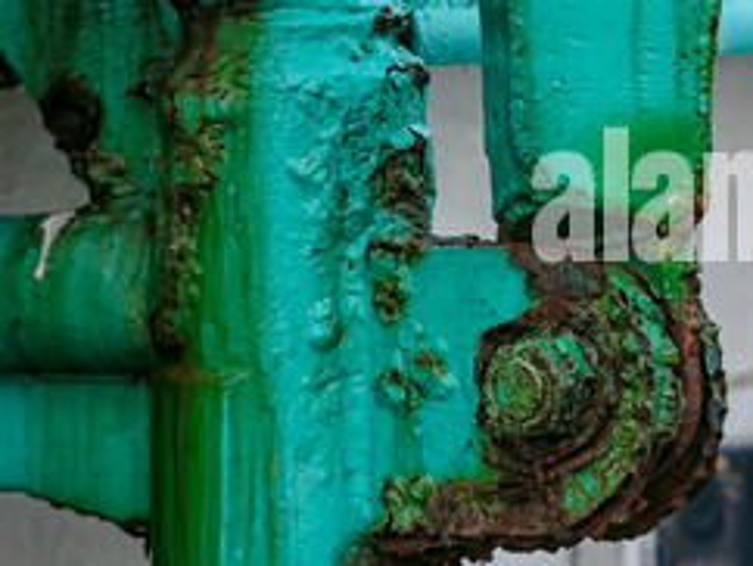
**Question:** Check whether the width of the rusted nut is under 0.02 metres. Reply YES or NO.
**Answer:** NO

